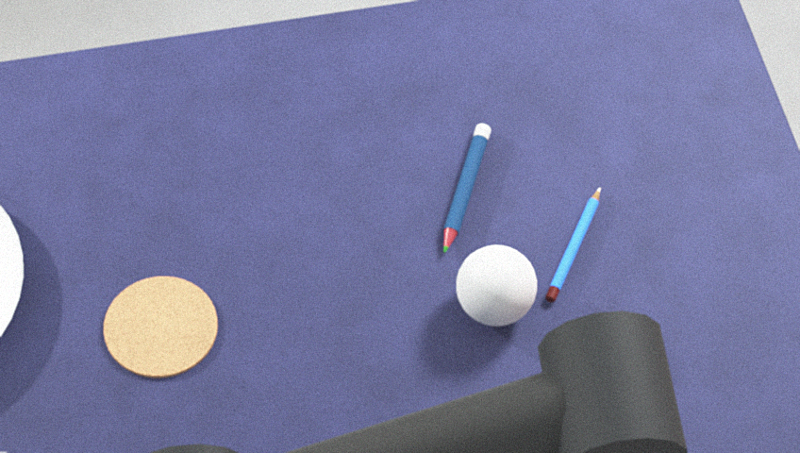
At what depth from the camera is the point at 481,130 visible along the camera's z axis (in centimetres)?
153.7

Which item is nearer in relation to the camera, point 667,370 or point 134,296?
point 667,370

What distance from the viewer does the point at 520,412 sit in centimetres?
109.3

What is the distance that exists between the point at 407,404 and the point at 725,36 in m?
0.488

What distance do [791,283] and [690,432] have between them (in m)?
0.173

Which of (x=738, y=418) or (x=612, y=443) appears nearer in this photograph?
(x=612, y=443)

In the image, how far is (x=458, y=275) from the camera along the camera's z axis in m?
1.429

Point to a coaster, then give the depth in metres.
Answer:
(160,327), 1.434 metres

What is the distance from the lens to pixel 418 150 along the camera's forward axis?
1.540 metres

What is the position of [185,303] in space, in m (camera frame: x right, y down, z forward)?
(-0.180, 0.064, 1.446)

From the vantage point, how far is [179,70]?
1.579m

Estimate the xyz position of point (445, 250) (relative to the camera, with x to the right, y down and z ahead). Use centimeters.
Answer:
(3.9, 2.1, 147.7)

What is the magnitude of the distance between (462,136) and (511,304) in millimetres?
209

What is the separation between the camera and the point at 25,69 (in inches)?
62.01

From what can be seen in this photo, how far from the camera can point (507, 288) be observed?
4.584 feet

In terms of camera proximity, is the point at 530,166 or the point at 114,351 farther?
the point at 530,166

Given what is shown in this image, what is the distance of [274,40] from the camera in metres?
1.601

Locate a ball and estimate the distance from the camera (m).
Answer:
[496, 285], 1.396 m

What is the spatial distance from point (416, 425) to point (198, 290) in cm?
39.6
